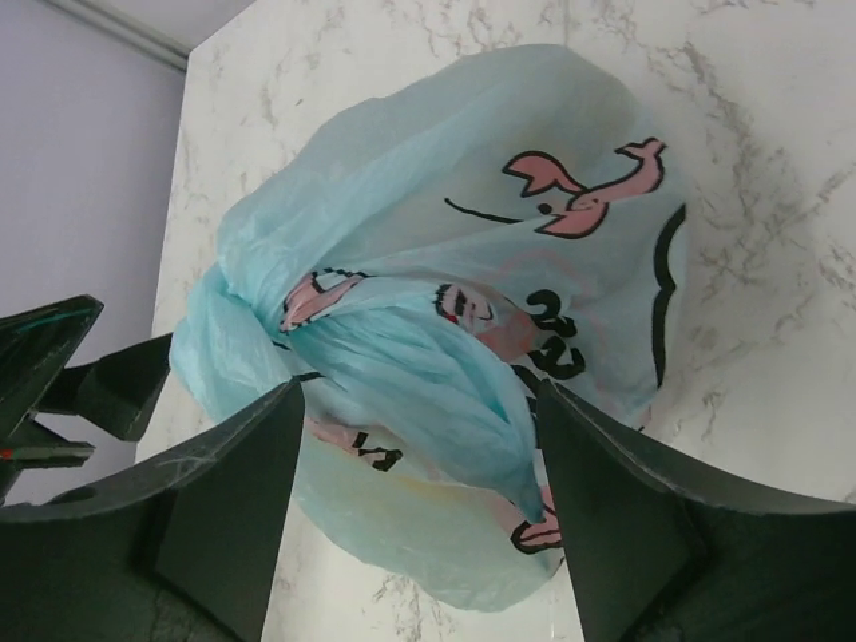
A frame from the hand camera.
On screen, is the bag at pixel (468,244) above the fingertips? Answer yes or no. yes
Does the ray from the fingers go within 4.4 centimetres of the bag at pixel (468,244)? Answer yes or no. yes
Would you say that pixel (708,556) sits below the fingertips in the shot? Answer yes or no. yes
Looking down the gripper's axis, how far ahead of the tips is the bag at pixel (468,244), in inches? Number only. 2.2
